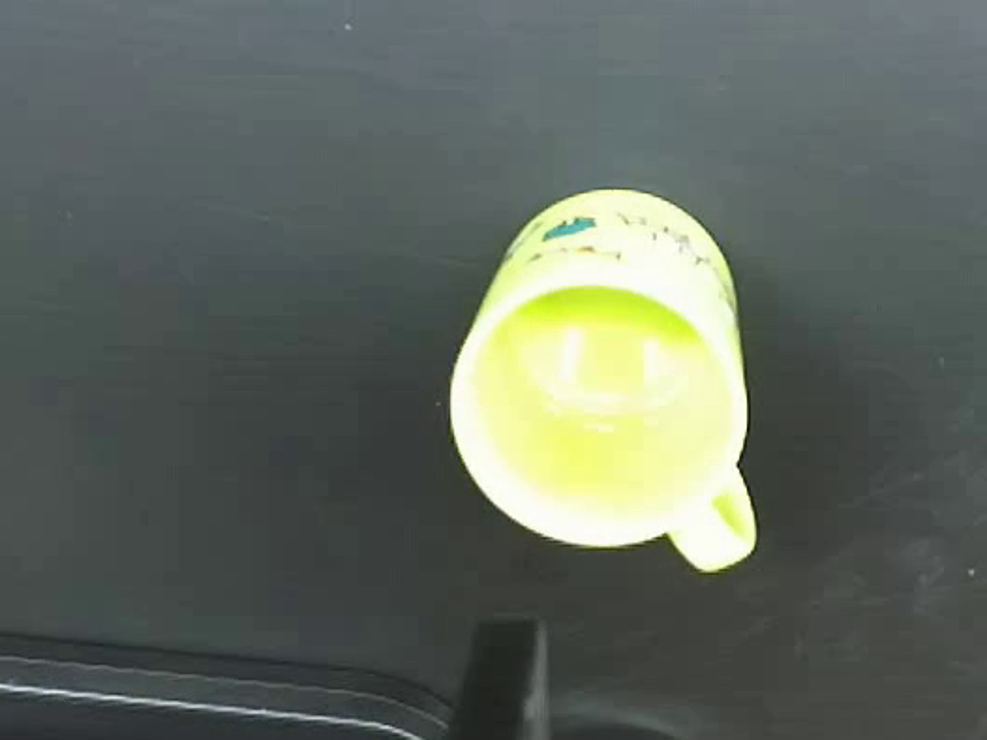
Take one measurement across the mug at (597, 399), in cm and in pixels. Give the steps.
Real size ~ 11.6 cm
Endpoints: (586, 193), (606, 547)
Size in the image = sqrt((606 - 586)**2 + (547 - 193)**2) = 355 px
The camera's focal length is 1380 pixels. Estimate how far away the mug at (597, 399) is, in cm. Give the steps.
Depth = focal length * real size / size in the image = 1380 * 11.6 / 355 = 45.1 cm
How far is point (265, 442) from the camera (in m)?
0.511
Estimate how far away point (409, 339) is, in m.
0.491
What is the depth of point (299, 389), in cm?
50.1
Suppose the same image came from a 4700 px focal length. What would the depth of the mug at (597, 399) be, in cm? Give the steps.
Depth = focal length * real size / size in the image = 4700 * 11.6 / 355 = 153.6 cm
